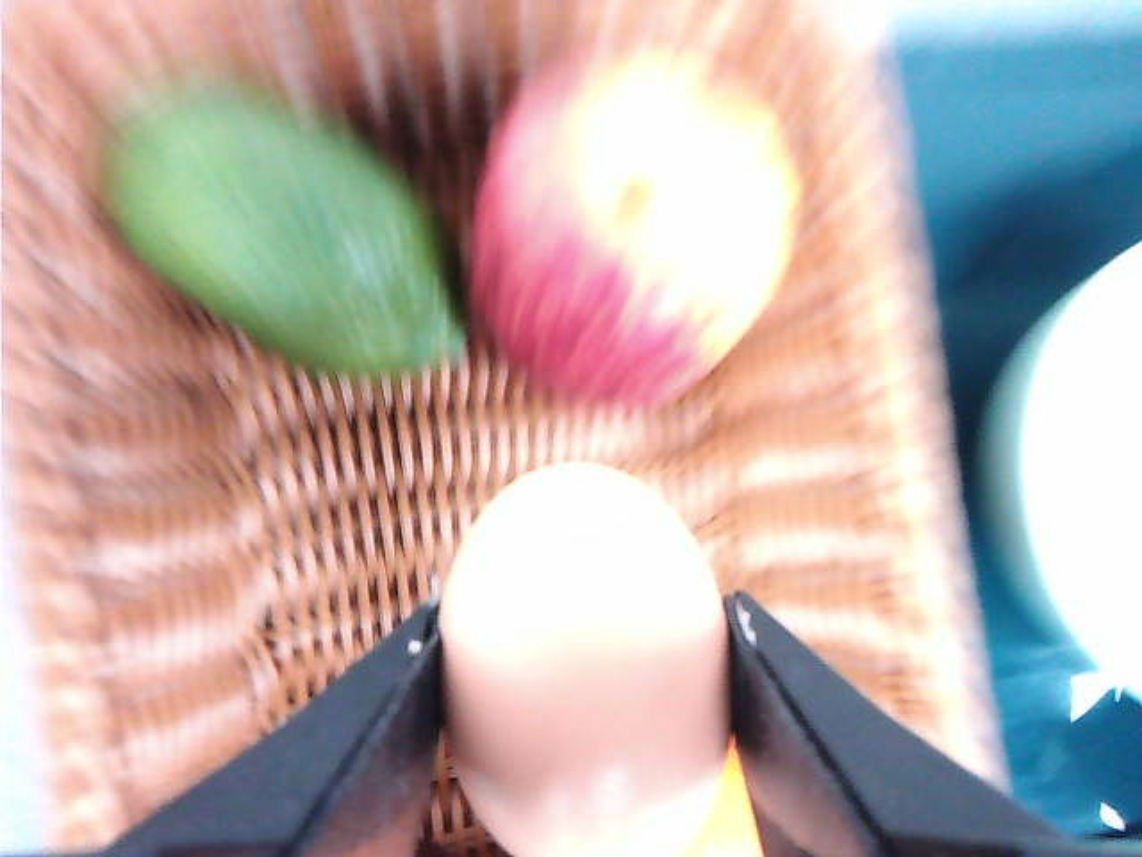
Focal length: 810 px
<question>pos of the green avocado relative to cam, x right, y forward, z up, in cm</question>
<answer>(-6.7, 16.9, 4.4)</answer>
<question>Please provide the camera-relative position of the red apple as an (x, y, z) triple in cm, using the convention x right, y forward, z up.</question>
<answer>(0.9, 16.7, 4.5)</answer>
<question>Estimate where the egg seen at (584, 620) is relative to the camera in 3D, returning x, y, z in cm with axes x right, y forward, z up.</question>
<answer>(-0.1, 10.6, -2.5)</answer>
